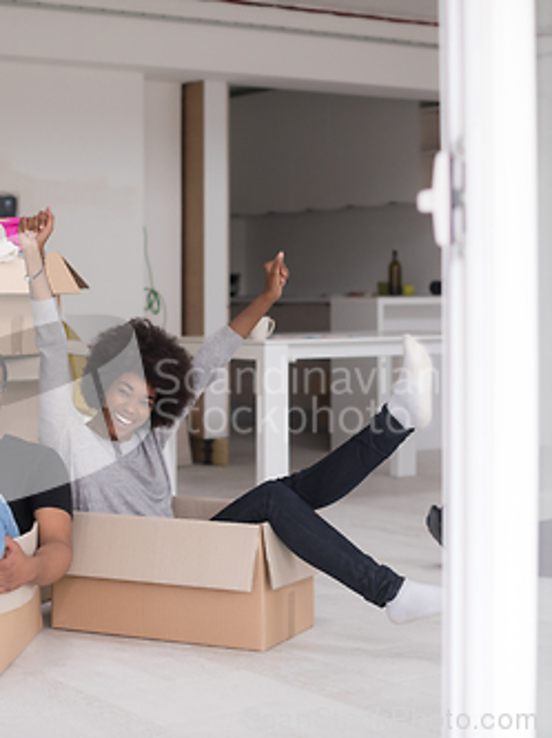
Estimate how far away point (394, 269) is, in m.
6.973
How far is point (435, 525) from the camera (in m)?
2.601
